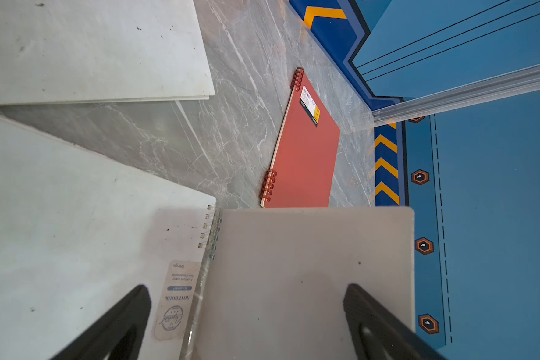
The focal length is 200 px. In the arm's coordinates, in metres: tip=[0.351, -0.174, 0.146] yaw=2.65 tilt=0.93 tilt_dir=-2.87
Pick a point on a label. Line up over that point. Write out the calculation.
Label: pixel (176, 297)
Spot straight below the gripper: (150, 252)
Error right in the picture: about 0.025 m
Error up in the picture: about -0.043 m
Picture right, in the arm's axes = (cos(yaw), sin(yaw)) = (cos(2.65), sin(2.65)) = (-0.882, 0.472)
Picture up, in the arm's axes = (-sin(yaw), cos(yaw)) = (-0.472, -0.882)
Move = error right * picture right + error up * picture up = 0.025 * (-0.882, 0.472) + (-0.043) * (-0.472, -0.882) = (-0.002, 0.050) m
New position = tip + move = (0.351, -0.174) + (-0.002, 0.050) = (0.349, -0.124) m
Length of the move = sqrt((-0.002)^2 + 0.050^2) = 0.050 m
Lined up to begin with (within 0.02 m)? 0.050 >= 0.02, so no
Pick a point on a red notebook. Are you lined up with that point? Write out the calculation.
Red notebook: pixel (304, 151)
Spot straight below the gripper: (150, 252)
Error right in the picture: about 0.260 m
Error up in the picture: about 0.131 m
Picture right, in the arm's axes = (cos(yaw), sin(yaw)) = (cos(2.65), sin(2.65)) = (-0.882, 0.472)
Picture up, in the arm's axes = (-sin(yaw), cos(yaw)) = (-0.472, -0.882)
Move = error right * picture right + error up * picture up = 0.260 * (-0.882, 0.472) + 0.131 * (-0.472, -0.882) = (-0.291, 0.007) m
New position = tip + move = (0.351, -0.174) + (-0.291, 0.007) = (0.060, -0.167) m
Length of the move = sqrt((-0.291)^2 + 0.007^2) = 0.291 m
Lined up (within 0.02 m)? 0.291 >= 0.02, so no
